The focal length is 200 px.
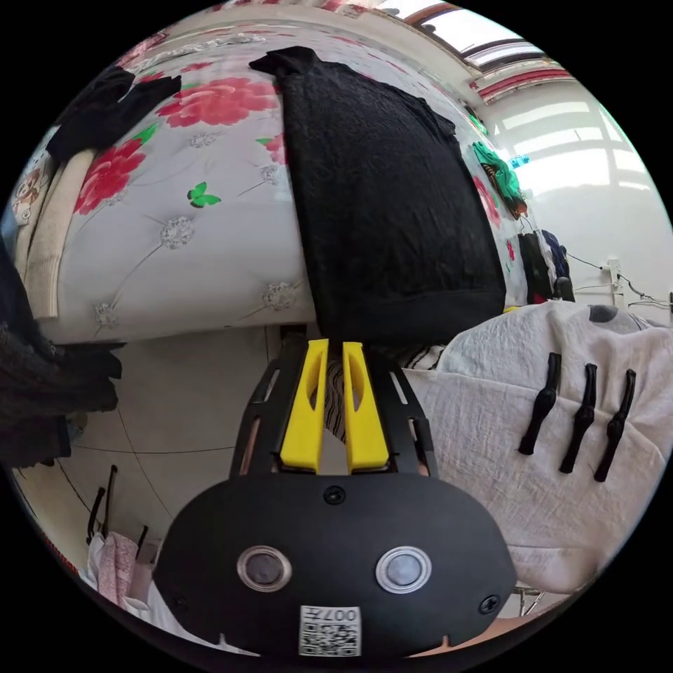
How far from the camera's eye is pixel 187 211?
13.5 centimetres

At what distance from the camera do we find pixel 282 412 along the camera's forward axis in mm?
75

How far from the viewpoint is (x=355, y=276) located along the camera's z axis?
0.218 meters

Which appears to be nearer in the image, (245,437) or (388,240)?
(245,437)

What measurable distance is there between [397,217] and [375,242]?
0.069m

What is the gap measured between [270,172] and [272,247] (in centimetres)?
10.1

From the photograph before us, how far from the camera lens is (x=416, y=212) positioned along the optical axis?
262 millimetres

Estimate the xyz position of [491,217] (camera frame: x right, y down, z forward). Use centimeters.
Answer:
(51.4, -41.7, 46.0)

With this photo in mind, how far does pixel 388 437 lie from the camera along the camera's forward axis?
68 mm

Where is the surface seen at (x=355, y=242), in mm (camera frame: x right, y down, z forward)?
(20, -118, 216)

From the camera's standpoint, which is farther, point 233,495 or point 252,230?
point 252,230

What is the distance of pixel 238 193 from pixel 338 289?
0.154 m

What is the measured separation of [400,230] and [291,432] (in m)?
0.280

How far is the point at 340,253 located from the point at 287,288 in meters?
0.072

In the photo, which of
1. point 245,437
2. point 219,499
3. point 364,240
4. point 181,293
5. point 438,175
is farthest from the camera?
point 438,175

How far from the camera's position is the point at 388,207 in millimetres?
237

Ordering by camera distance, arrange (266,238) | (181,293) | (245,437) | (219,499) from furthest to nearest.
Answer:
(266,238)
(181,293)
(245,437)
(219,499)

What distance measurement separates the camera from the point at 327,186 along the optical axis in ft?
0.647

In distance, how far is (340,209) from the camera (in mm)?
206

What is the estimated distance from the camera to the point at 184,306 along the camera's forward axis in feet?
0.498

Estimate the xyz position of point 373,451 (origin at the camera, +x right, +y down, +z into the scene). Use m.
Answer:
(0.012, 0.039, 0.063)

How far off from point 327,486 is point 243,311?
7.18 inches

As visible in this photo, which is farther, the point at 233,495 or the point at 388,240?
the point at 388,240
